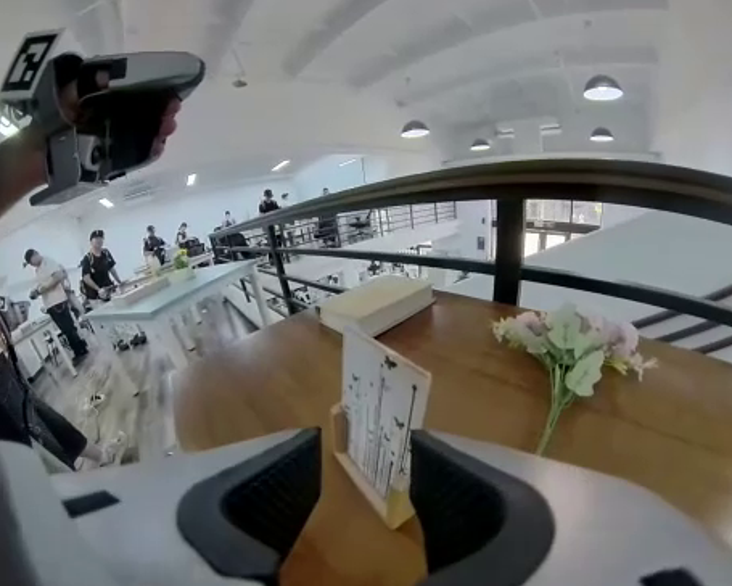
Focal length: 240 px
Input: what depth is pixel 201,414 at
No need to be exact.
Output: approximately 12 inches
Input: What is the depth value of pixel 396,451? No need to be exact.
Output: approximately 6 inches
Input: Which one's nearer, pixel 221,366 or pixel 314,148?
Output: pixel 221,366
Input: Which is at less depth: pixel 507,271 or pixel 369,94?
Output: pixel 507,271
